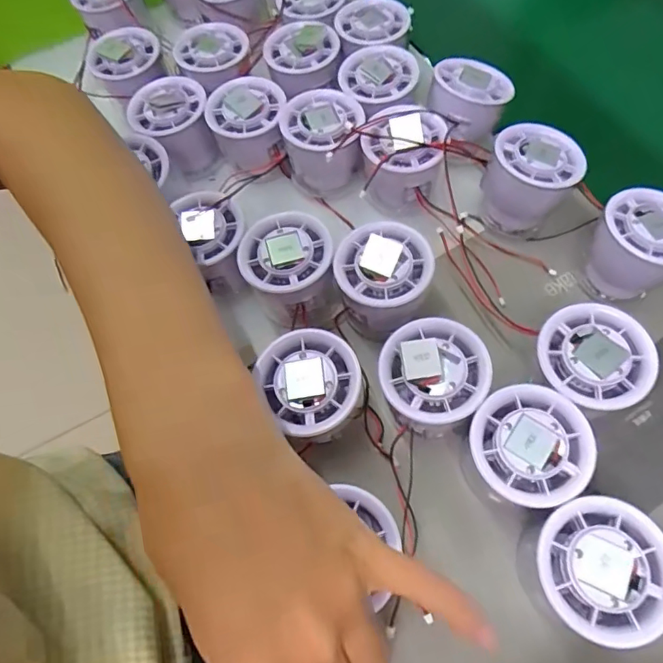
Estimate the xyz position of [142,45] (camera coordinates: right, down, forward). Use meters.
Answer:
(-0.147, -0.225, 0.405)

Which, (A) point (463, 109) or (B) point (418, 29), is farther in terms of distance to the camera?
(B) point (418, 29)

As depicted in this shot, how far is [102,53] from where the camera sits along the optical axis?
0.392 meters

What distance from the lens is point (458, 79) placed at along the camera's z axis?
1.151ft

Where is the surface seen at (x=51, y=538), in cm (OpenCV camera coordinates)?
(-19.4, 14.4, 37.2)

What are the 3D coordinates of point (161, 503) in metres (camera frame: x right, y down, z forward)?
(-0.054, 0.055, 0.171)

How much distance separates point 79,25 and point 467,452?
0.508 metres

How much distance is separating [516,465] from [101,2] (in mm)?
477

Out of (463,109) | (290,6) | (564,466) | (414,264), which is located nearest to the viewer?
(564,466)

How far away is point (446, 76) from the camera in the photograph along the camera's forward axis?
1.167 ft

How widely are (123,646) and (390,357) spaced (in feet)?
0.883

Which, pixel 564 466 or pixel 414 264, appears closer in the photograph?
pixel 564 466

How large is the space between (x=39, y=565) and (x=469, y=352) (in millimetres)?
322

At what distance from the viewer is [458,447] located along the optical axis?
0.969 ft

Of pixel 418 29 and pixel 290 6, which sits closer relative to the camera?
pixel 290 6

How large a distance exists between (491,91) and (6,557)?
0.453 m

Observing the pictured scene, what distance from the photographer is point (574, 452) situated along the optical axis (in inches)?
9.61

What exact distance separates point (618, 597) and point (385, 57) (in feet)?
1.179

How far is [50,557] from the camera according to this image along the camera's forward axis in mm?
367

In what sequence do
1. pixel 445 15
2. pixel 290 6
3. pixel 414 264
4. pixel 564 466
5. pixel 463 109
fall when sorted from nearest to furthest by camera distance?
pixel 564 466, pixel 414 264, pixel 463 109, pixel 290 6, pixel 445 15

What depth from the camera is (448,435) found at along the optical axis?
0.296m

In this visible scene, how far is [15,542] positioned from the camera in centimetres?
36.0

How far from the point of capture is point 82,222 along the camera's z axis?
22.9cm
